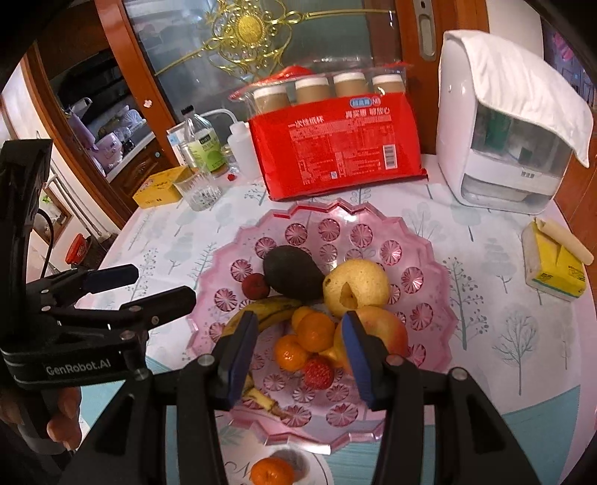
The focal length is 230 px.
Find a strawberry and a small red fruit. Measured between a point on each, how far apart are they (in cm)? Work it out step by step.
Strawberry: at (318, 374), depth ~ 19.1 cm
Small red fruit: at (256, 285), depth ~ 25.9 cm
Offset in the image plane ~ 10.1 cm
Depth offset = 25.9 - 19.1 = 6.8 cm
Distance = sqrt(offset in the image plane**2 + depth offset**2) = sqrt(10.1**2 + 6.8**2) = 12.2 cm
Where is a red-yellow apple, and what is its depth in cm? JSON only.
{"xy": [388, 328], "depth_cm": 16.9}
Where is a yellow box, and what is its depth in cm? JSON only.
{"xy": [161, 190], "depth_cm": 48.7}
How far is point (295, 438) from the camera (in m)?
0.14
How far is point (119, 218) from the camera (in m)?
1.02
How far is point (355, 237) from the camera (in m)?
0.28
